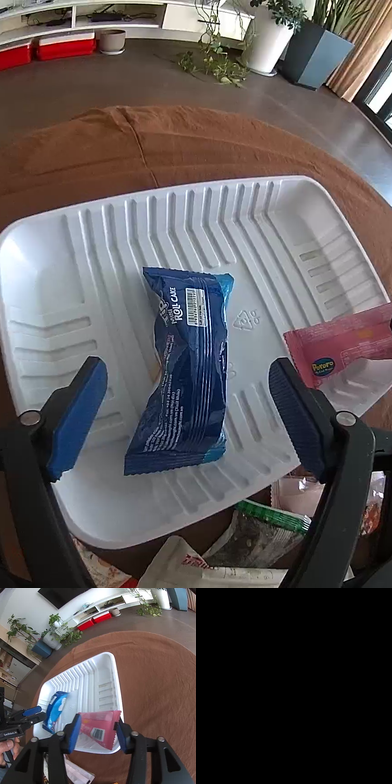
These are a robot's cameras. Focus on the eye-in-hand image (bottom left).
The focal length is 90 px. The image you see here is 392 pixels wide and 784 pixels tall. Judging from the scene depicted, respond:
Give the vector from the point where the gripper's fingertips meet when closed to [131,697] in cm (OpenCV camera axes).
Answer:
(5.7, -2.6, 2.2)

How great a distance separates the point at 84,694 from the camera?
208 mm

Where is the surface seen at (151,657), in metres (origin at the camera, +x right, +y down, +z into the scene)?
(0.109, -0.060, 0.162)

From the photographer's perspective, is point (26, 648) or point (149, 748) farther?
point (26, 648)

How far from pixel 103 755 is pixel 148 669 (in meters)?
0.175

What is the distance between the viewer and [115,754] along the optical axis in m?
0.114

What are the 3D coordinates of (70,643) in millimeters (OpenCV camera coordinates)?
(-592, -930, 1800)

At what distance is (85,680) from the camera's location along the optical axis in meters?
0.228

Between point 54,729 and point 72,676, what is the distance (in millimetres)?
153

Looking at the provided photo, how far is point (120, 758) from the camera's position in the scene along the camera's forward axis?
10.7cm

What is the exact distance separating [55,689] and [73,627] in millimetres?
1870

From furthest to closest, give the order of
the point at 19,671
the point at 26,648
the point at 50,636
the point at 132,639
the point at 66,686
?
the point at 19,671 → the point at 26,648 → the point at 50,636 → the point at 66,686 → the point at 132,639

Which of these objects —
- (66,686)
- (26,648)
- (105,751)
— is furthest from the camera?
(26,648)

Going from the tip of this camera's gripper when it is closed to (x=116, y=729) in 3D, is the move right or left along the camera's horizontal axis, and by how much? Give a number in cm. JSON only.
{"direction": "right", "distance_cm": 2.1}

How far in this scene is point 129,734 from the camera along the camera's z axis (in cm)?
7.1

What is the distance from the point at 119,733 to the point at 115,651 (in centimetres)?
19.6

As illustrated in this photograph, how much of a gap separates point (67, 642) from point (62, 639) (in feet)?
0.597

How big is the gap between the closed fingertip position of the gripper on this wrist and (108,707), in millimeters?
40

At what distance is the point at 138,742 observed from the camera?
5.8cm

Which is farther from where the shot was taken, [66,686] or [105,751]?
[66,686]

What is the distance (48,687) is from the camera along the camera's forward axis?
0.299 m

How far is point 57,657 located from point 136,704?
2.075 metres

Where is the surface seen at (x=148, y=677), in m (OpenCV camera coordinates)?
(0.090, -0.017, 0.148)

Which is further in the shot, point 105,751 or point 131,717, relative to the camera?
point 131,717

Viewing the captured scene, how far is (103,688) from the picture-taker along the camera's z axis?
0.185 meters

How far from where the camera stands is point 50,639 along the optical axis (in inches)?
70.25

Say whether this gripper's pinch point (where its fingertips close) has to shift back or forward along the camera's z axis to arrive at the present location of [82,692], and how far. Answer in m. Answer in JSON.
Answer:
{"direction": "forward", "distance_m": 0.087}
